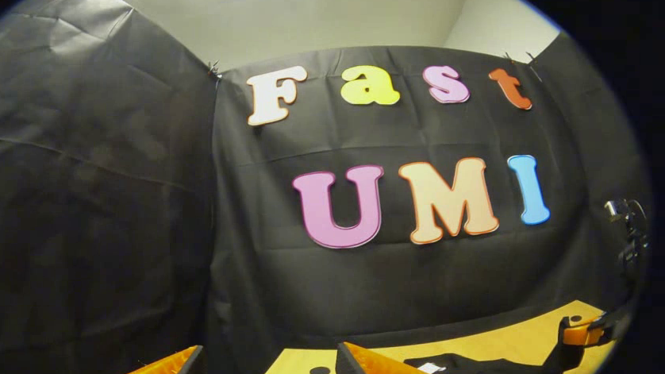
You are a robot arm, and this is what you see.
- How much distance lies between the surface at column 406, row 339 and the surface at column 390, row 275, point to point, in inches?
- 11.1 inches
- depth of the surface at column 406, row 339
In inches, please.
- 27.7 inches
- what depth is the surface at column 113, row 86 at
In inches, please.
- 16.0 inches
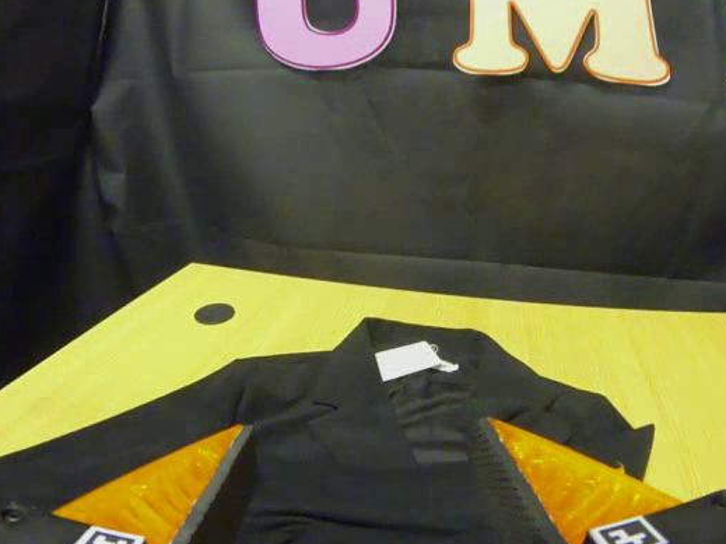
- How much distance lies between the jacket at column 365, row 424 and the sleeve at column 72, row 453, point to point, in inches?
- 10.2 inches
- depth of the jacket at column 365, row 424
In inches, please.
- 14.6 inches
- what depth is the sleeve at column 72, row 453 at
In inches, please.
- 11.9 inches
